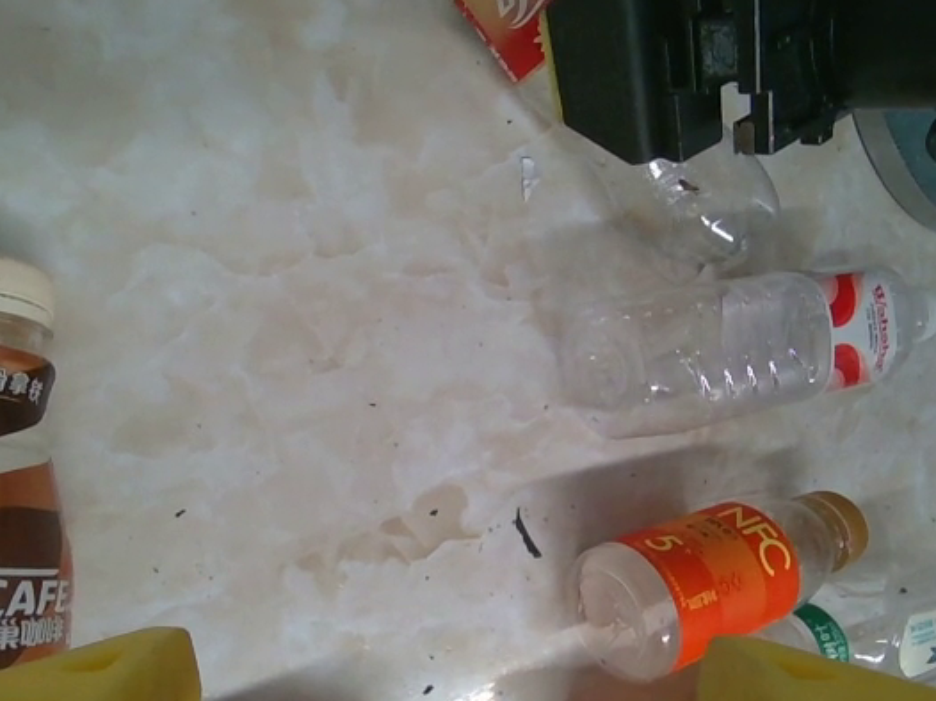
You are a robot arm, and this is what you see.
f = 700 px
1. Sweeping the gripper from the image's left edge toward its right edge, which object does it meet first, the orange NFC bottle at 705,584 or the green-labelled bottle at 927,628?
the orange NFC bottle
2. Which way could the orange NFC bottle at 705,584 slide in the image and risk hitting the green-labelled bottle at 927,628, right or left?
right
